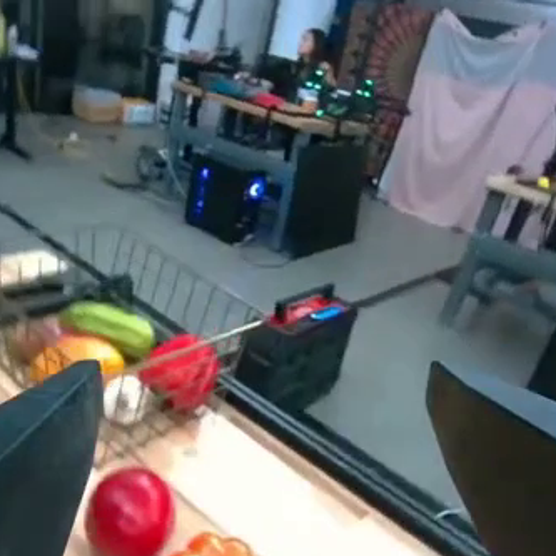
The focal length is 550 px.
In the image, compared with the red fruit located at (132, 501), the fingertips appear higher.
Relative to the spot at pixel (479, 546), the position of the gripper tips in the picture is higher.
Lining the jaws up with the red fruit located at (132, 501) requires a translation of 8.0cm left and 22.5cm down.
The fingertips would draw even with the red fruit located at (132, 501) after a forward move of 22.4cm.
